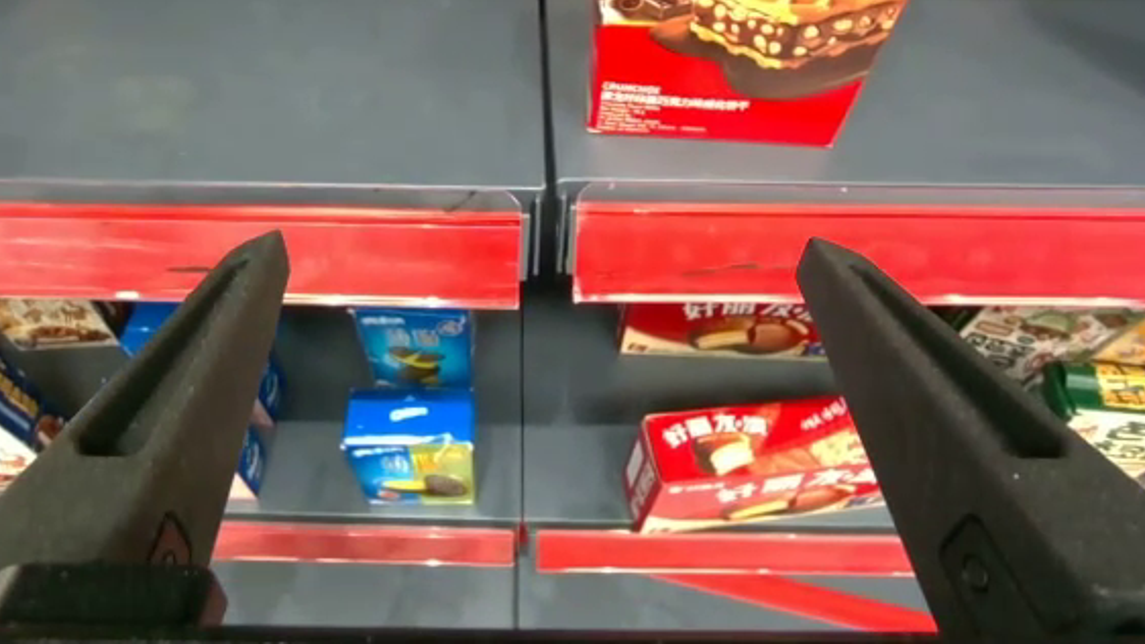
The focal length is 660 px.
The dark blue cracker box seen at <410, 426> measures 3.8 inches across.
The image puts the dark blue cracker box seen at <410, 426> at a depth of 19.6 inches.
